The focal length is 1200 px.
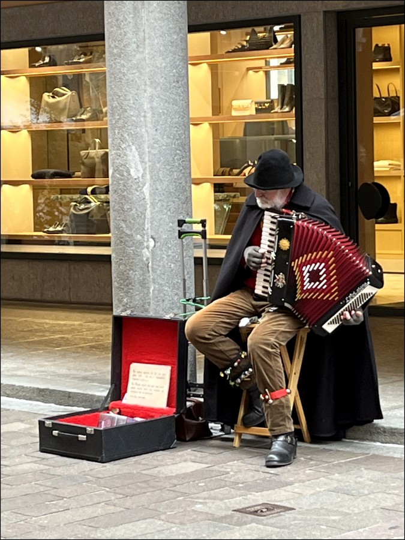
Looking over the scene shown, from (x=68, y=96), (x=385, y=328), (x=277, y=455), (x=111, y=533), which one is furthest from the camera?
(x=68, y=96)

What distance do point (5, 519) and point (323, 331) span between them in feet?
6.12

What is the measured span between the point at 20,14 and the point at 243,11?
8.89 ft

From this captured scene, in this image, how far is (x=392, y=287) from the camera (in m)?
10.7

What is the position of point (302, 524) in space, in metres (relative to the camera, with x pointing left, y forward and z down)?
(-0.42, 5.03, 1.07)

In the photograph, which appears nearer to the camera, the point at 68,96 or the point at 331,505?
the point at 331,505

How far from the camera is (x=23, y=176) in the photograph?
1222cm

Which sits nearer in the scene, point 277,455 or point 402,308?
point 277,455

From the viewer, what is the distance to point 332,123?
9.95 m

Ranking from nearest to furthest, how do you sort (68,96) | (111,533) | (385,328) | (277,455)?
(111,533), (277,455), (385,328), (68,96)

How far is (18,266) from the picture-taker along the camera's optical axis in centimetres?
1227

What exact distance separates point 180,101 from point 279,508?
111 inches

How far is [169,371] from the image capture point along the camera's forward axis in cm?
667

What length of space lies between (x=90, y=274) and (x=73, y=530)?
670cm

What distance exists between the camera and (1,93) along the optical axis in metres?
11.8

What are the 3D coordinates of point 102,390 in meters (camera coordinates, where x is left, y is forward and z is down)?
(0.65, 7.80, 0.78)

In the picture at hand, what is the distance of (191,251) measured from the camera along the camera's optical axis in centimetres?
718

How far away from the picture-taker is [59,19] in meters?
11.4

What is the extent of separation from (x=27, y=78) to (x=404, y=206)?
3926mm

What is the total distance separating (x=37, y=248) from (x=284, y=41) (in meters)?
3.52

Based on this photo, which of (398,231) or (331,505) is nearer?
(331,505)

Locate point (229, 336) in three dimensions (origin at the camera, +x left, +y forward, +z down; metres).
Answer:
(-0.15, 6.51, 0.36)

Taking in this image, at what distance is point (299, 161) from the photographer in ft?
32.7
